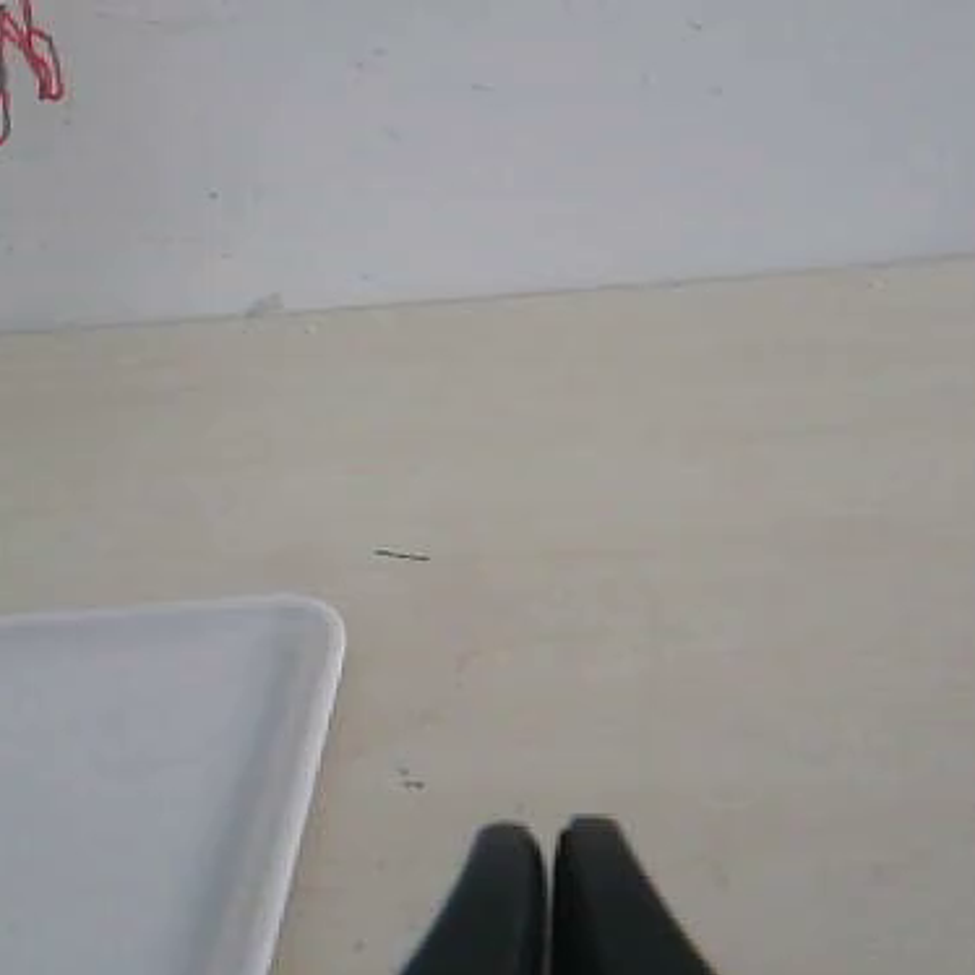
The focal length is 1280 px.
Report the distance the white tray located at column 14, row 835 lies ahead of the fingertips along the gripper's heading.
23.2 centimeters forward.
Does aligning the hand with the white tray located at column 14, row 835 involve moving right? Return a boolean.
False
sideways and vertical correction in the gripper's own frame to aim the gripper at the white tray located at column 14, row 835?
15.6 centimeters left, then 13.5 centimeters down.
